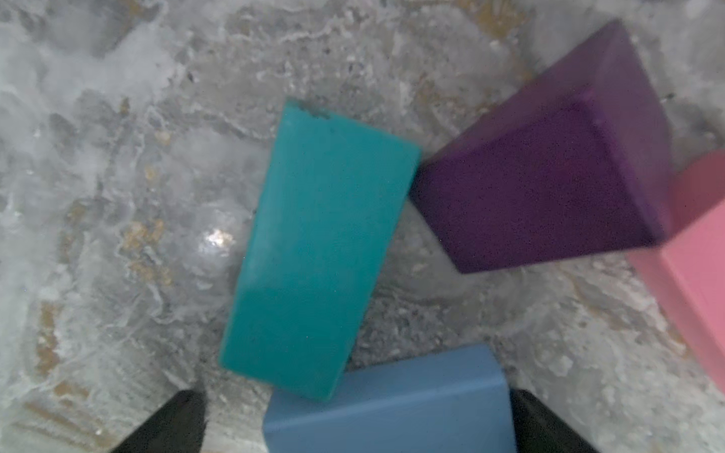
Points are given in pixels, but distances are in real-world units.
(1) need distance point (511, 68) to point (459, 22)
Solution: Around 1.5 cm
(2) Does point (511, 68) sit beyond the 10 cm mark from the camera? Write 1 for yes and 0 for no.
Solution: 0
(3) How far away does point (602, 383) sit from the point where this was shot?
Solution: Around 9.8 cm
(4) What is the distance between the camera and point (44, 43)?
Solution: Around 7.7 cm
